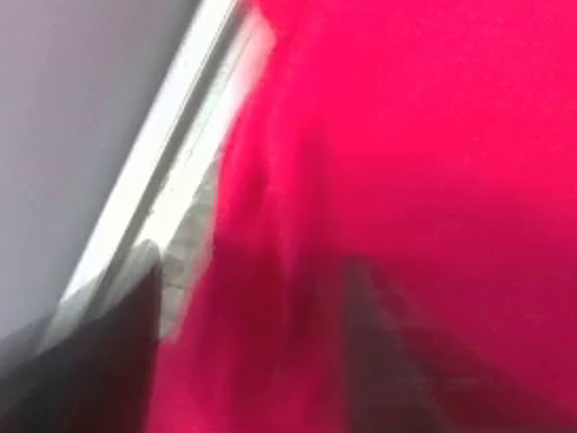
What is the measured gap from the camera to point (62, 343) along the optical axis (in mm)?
100

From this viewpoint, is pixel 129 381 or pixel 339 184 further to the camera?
pixel 339 184

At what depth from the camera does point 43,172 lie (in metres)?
0.238

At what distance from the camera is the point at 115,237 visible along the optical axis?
0.224 metres

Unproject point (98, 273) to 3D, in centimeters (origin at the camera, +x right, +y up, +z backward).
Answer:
(-5.3, -1.6, -23.1)

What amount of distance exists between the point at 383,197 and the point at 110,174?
10.7cm

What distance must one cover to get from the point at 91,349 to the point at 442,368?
41 mm

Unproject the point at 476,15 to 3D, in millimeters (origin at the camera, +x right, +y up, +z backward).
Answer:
(35, 37, -151)

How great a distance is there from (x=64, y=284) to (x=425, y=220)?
0.138 meters

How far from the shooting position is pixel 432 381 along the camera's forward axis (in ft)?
0.290

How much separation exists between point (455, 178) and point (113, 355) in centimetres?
6.8

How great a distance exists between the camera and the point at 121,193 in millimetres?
223

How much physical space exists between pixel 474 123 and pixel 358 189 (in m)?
0.024

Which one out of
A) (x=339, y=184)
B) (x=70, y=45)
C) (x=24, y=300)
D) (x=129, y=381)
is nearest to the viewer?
(x=129, y=381)

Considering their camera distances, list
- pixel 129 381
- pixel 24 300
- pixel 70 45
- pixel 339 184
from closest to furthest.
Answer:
pixel 129 381 < pixel 339 184 < pixel 70 45 < pixel 24 300

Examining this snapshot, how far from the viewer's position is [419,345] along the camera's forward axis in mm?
100

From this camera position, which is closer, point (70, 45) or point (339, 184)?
point (339, 184)

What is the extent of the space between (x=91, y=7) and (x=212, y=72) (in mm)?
40

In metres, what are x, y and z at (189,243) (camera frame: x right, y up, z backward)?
(-0.025, -0.007, -0.212)

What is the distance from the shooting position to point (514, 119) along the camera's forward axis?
0.475ft

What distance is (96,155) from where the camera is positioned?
23.4 cm

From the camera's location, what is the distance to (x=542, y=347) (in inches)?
5.43
